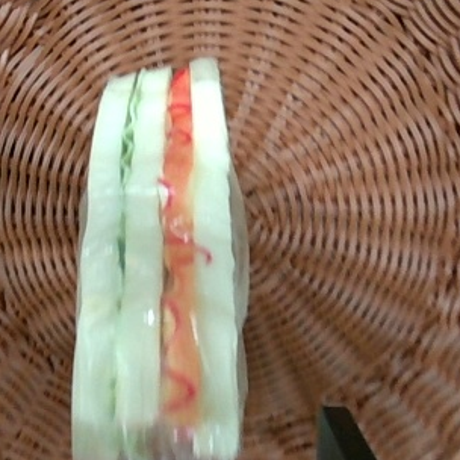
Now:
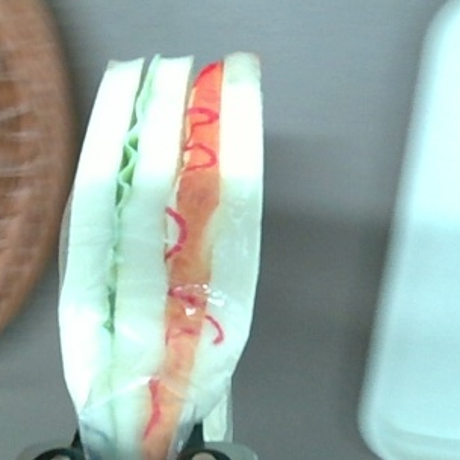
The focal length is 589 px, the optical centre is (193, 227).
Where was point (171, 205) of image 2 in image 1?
moved
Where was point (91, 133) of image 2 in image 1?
moved
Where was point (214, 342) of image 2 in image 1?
moved
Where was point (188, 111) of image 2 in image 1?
moved
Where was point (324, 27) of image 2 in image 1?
out of view
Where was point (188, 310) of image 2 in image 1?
moved
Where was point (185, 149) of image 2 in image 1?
moved
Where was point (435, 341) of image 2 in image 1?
out of view
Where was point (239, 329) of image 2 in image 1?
moved
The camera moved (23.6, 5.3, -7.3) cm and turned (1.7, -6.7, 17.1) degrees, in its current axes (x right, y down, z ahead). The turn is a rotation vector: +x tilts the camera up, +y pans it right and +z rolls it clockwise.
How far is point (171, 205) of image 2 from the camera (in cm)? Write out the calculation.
Same point in image 1: it moved, so can't triangulate
Depth ~ 14.8 cm
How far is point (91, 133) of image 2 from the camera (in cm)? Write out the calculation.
Same point in image 1: it moved, so can't triangulate
Depth ~ 16.5 cm
